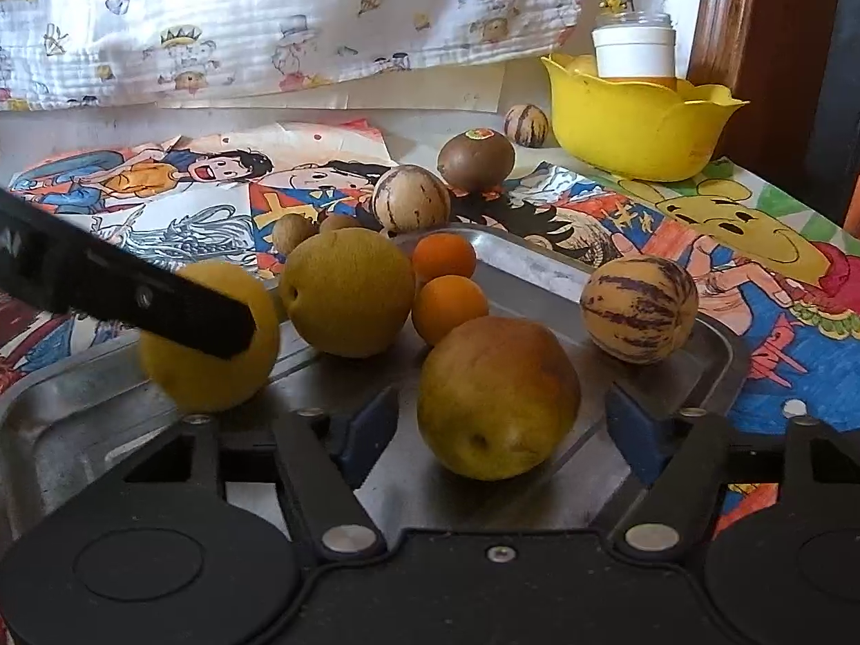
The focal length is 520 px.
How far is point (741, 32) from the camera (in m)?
0.51
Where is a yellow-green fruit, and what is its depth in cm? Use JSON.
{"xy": [348, 283], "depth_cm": 19.1}
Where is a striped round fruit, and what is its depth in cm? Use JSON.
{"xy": [639, 305], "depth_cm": 20.6}
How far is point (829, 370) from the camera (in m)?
0.21
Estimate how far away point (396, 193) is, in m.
0.32
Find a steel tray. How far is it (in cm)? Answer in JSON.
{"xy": [90, 429], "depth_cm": 14.6}
